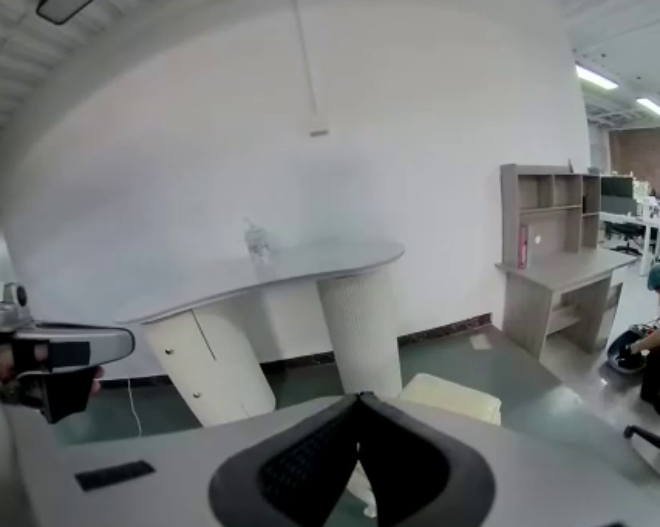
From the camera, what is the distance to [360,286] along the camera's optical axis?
742 mm

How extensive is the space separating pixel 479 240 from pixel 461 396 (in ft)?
3.27

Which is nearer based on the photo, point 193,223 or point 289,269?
point 289,269

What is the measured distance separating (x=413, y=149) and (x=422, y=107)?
0.23 m

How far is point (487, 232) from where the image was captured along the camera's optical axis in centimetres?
116.5

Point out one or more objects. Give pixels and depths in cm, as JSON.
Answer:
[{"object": "dressing table", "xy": [271, 274], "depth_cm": 76.7}, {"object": "stool", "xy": [452, 396], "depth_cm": 49.3}]

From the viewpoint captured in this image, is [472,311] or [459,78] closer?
[459,78]

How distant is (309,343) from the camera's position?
1.34 meters

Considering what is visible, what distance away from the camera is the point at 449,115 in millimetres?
1014

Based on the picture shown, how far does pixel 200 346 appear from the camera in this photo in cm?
78.2

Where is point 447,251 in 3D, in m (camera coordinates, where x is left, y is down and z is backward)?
(-0.649, -0.075, -1.194)

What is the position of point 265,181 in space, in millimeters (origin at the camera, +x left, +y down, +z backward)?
(320, -399, -1112)

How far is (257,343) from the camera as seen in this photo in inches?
52.63

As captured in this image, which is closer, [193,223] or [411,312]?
[193,223]

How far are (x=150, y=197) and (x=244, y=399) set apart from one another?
1.14m

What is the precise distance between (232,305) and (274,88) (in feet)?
3.36

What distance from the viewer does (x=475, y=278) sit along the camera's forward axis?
1235 millimetres

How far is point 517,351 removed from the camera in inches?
39.49
